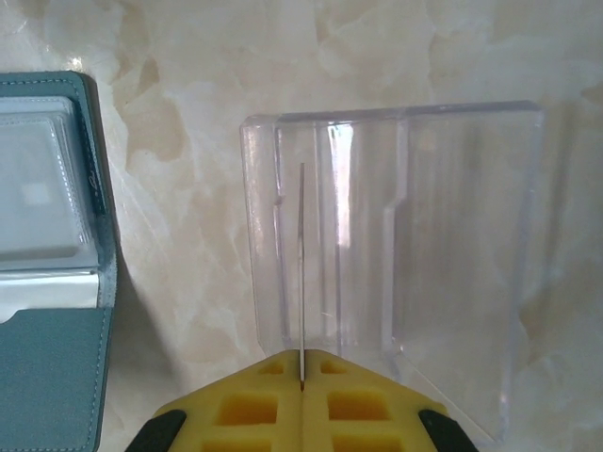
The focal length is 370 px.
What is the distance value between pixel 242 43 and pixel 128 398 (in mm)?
176

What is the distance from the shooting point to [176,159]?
6.11 inches

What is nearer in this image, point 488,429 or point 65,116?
point 65,116

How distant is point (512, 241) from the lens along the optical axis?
0.16 metres

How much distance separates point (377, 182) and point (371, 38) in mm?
56

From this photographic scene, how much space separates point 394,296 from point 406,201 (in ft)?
0.14

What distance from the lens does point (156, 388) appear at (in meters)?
0.18

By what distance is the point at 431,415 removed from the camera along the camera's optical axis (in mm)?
61

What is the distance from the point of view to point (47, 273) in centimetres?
16.2

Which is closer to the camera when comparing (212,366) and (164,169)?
(164,169)

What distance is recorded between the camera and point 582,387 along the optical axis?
181 millimetres

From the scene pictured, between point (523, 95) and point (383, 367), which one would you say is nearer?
point (523, 95)

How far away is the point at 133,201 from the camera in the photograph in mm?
160

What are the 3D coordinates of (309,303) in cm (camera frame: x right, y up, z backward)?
(0.4, -3.4, -17.0)

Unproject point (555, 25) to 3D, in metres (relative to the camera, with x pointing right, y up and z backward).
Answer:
(0.097, 0.078, -0.140)

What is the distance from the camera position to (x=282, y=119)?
150 millimetres

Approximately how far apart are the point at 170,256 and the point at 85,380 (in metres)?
0.06
